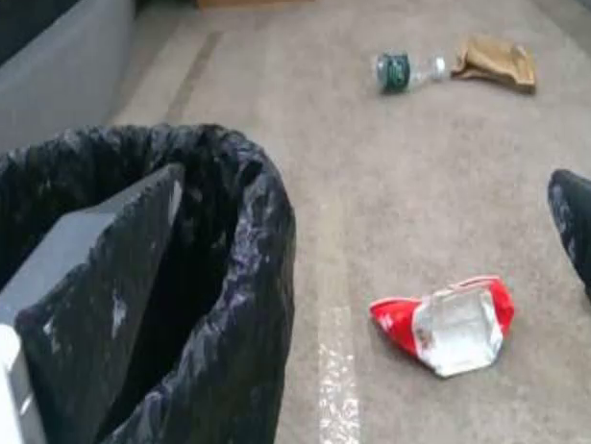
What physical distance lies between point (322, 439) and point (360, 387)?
0.207ft

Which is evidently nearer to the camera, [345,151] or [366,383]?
[366,383]

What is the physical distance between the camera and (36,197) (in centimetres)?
35.1

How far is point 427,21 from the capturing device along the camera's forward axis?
1274 mm

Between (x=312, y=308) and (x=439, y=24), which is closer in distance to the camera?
(x=312, y=308)

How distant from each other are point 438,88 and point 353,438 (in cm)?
68.4

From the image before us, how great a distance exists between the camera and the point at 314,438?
47.9 centimetres

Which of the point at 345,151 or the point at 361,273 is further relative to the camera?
the point at 345,151

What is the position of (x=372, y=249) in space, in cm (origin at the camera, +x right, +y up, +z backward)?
(10.9, -2.8, -66.1)

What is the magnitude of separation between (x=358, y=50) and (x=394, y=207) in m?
0.55

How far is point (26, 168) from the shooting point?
1.129 feet

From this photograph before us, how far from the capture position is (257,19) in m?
1.42

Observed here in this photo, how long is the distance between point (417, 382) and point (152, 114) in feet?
2.46

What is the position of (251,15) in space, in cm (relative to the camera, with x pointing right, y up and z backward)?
(-13.6, 48.1, -143.7)

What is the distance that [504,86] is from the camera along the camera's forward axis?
960mm

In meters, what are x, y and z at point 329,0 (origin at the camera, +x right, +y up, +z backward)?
(0.109, 0.539, -1.480)

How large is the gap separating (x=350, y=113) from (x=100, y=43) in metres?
0.53

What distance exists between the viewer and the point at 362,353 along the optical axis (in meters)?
0.54

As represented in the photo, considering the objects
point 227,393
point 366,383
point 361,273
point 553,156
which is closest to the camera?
point 227,393

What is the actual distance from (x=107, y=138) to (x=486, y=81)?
863 mm

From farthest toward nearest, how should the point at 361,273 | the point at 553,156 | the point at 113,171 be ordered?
the point at 553,156 → the point at 361,273 → the point at 113,171

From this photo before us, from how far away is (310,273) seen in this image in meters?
0.64

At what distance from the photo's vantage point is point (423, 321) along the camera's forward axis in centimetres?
51.5
